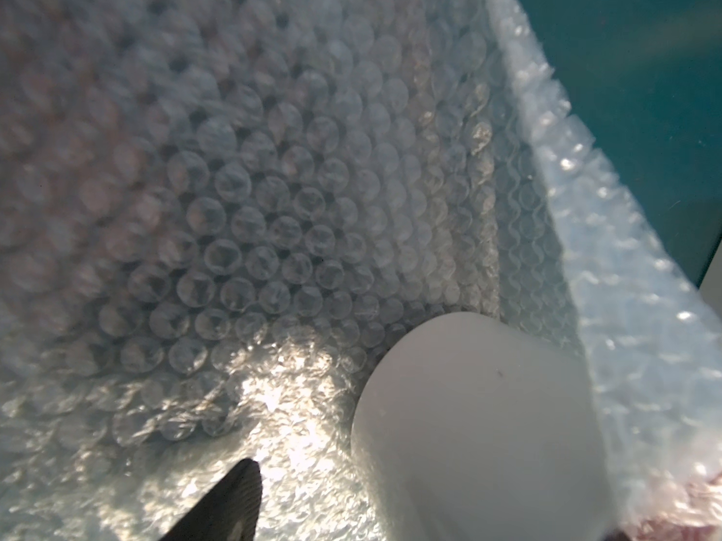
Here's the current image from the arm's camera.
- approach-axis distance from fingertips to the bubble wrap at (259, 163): 2.9 cm
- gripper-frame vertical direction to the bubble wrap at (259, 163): Up
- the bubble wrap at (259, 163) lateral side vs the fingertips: Left
